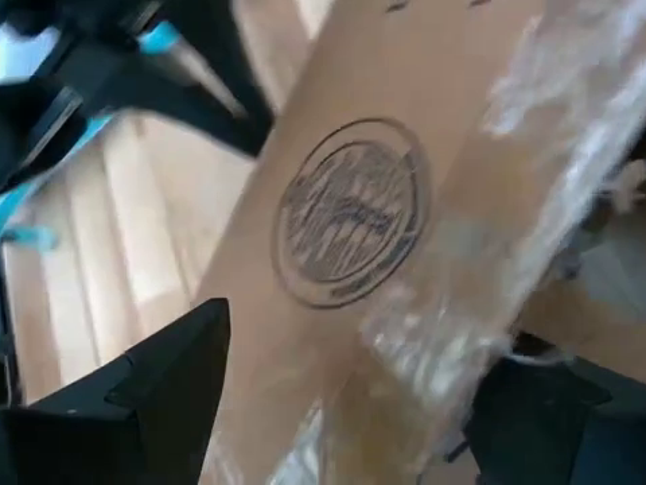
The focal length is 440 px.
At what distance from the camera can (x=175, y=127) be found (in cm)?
29.5

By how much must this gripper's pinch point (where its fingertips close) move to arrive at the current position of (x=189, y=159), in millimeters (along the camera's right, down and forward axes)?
(-92, -74, 178)

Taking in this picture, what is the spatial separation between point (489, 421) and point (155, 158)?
278mm

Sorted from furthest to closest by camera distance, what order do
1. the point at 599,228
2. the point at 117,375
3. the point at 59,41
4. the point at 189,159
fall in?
the point at 189,159
the point at 599,228
the point at 59,41
the point at 117,375

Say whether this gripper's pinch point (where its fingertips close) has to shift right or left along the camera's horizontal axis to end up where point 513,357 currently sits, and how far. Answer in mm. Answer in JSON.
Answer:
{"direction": "right", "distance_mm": 30}

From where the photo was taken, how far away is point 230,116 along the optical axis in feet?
0.565

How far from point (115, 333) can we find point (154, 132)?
0.144 meters

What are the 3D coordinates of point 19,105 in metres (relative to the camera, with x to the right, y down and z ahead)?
(-0.117, -0.053, 0.161)

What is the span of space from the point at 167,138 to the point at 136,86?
14.8 cm

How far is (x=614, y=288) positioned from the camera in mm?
189

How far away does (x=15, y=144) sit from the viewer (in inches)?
6.08

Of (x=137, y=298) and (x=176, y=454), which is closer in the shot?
(x=176, y=454)

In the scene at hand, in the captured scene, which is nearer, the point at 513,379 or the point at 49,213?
the point at 513,379

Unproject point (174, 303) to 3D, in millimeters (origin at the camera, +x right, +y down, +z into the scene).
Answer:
(-97, 40, 279)

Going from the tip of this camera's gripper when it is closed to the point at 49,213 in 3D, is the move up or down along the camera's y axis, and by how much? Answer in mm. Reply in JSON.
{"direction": "up", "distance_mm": 43}

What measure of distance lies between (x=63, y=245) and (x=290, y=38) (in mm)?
232

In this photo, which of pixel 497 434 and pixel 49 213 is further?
pixel 49 213

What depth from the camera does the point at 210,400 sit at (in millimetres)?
87

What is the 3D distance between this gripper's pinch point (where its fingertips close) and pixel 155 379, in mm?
53

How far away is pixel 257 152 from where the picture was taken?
0.181 m

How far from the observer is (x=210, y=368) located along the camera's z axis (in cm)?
8.6

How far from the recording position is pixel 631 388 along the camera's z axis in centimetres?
6.6

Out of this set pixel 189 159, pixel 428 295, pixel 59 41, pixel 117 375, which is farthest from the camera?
pixel 189 159

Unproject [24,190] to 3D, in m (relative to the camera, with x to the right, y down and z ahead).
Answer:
(-0.236, -0.041, 0.331)

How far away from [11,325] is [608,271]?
414 millimetres

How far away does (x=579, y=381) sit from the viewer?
0.221 ft

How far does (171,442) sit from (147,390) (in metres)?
0.012
